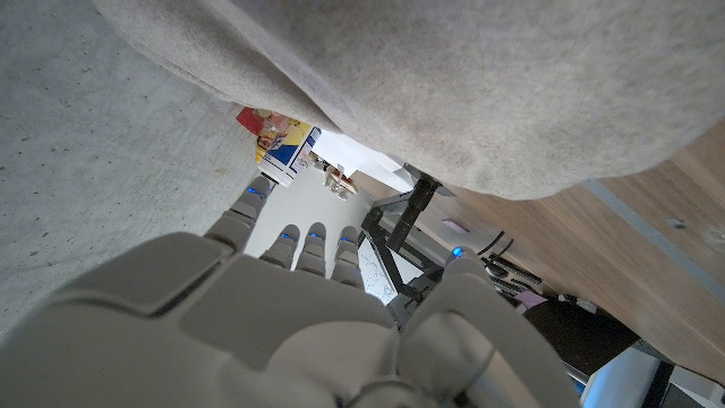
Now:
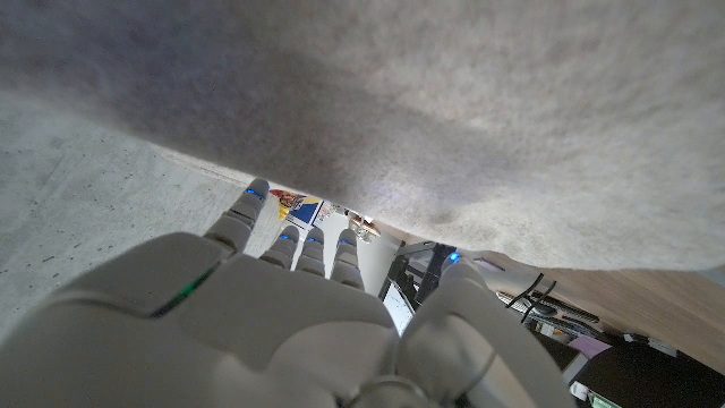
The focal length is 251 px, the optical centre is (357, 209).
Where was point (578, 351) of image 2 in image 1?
[520, 302]
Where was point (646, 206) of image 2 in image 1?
[611, 83]
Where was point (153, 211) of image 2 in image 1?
[116, 120]
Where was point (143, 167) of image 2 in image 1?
[104, 63]
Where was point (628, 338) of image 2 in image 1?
[561, 298]
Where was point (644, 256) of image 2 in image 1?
[597, 154]
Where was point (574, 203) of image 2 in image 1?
[551, 88]
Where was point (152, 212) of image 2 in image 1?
[115, 121]
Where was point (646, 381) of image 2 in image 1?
[568, 331]
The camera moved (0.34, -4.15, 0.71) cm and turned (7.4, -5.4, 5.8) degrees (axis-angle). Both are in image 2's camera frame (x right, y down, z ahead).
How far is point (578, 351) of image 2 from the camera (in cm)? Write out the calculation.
In image 1: (520, 302)
Lens distortion: small, but non-square pixels can throw off triangulation
Estimated depth ≈ 55.7 cm
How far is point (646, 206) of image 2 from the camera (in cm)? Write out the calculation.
In image 1: (611, 83)
Lens distortion: small, but non-square pixels can throw off triangulation
Estimated depth ≈ 8.5 cm
